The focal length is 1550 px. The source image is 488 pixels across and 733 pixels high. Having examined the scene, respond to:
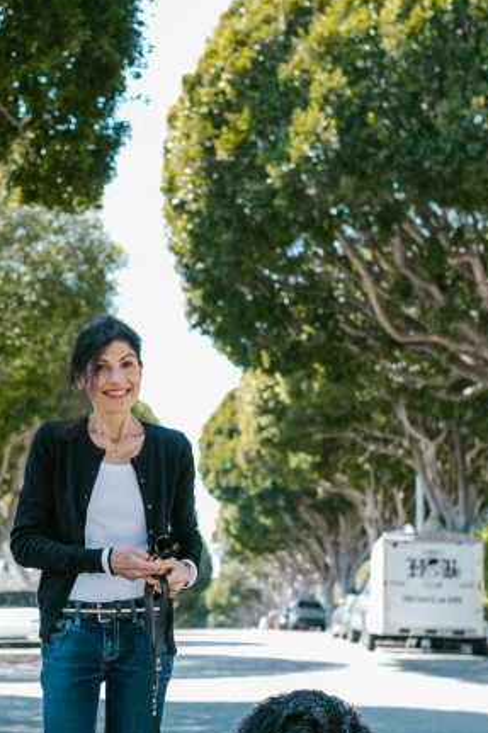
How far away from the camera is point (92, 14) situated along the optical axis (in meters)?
14.8

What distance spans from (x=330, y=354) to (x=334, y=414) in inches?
379

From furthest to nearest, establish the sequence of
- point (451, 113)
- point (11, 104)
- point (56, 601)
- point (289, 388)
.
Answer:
1. point (289, 388)
2. point (451, 113)
3. point (11, 104)
4. point (56, 601)

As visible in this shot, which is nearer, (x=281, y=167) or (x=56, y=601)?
(x=56, y=601)

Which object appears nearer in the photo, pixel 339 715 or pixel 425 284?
pixel 339 715

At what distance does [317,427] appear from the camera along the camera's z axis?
41.6 metres

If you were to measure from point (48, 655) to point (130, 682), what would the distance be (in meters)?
0.25

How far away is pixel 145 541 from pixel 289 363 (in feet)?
81.8

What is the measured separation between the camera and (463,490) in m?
39.3

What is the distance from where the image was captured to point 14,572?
59008 mm

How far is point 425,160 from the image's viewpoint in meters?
21.8

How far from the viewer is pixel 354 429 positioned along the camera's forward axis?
42.4 metres

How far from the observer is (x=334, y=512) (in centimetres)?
6357

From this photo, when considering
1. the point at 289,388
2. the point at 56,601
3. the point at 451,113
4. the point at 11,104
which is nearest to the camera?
the point at 56,601

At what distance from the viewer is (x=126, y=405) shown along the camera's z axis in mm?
4647

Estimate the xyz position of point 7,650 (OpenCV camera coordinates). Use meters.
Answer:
(-4.69, 5.64, 30.56)

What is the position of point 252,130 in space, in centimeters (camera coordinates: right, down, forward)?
(13, -376, 2488)

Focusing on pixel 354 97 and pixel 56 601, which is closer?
pixel 56 601

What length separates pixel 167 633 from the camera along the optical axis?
4544mm

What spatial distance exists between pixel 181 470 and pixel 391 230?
1930cm

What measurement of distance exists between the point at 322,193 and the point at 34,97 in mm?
8992

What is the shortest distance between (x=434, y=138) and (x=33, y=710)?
414 inches

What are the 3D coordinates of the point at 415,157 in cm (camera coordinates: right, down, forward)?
(239, -291, 2189)
